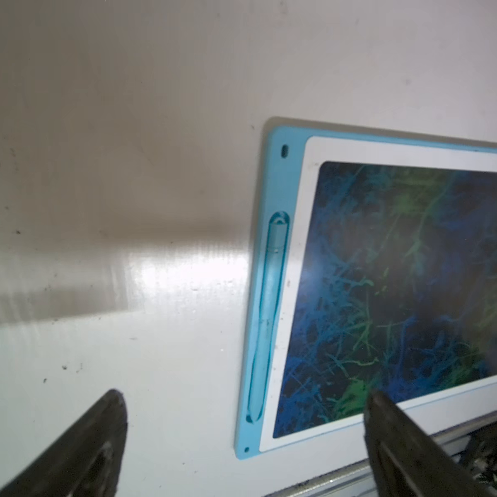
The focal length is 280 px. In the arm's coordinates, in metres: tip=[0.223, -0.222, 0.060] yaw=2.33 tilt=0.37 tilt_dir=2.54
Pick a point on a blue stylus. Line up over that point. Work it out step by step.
Blue stylus: pixel (268, 309)
Where the gripper would land: (211, 319)
Error right in the image ≈ 0.028 m
Error up in the image ≈ 0.003 m
Image right, in the arm's axes = (cos(yaw), sin(yaw)) = (cos(2.33), sin(2.33)) = (-0.688, 0.725)
Image up, in the arm's axes = (-sin(yaw), cos(yaw)) = (-0.725, -0.688)
Move = error right × image right + error up × image up = 0.028 × (-0.688, 0.725) + 0.003 × (-0.725, -0.688) = (-0.021, 0.018) m
Target = tip + move = (0.223, -0.222) + (-0.021, 0.018) = (0.202, -0.204) m
Distance to move = √((-0.021)² + 0.018²) = 0.028 m
Already lined up (within 0.02 m)? 0.028 ≥ 0.02, so no
